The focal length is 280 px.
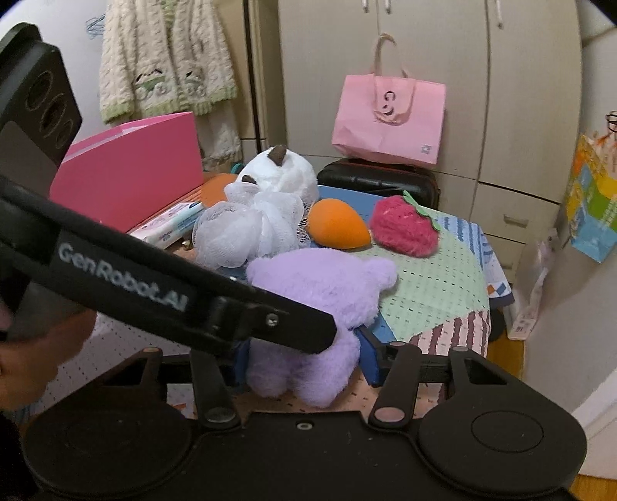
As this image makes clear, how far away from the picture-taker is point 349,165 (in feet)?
2.65

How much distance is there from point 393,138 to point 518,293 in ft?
2.40

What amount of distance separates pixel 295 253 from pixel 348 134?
0.73 m

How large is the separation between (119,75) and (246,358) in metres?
1.03

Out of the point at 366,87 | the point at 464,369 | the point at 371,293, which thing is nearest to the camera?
the point at 464,369

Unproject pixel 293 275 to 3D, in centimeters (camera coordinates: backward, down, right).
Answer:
(-14.3, 0.4, -0.5)

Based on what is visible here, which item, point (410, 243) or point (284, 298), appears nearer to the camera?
point (284, 298)

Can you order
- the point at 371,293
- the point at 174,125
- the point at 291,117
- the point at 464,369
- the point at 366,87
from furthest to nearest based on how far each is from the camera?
the point at 291,117 → the point at 366,87 → the point at 174,125 → the point at 371,293 → the point at 464,369

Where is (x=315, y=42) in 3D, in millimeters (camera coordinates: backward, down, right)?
(-736, -750, 38)

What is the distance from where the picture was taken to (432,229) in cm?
21.2

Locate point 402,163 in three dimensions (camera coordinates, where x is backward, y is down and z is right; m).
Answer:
(-0.758, -0.302, 0.283)

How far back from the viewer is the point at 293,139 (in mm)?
993

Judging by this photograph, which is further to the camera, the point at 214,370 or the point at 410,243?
the point at 410,243

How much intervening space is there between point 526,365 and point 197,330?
1.13 m

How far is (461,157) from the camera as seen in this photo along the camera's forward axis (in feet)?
2.54

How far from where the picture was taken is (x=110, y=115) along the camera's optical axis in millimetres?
692

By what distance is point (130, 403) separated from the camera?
5.4 centimetres

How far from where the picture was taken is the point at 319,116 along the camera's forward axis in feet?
2.95

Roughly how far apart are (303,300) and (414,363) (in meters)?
0.06

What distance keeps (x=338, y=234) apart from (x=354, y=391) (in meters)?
0.12

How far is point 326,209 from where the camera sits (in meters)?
0.22

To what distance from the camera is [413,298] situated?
0.19 metres

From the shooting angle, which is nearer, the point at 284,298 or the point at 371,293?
the point at 284,298
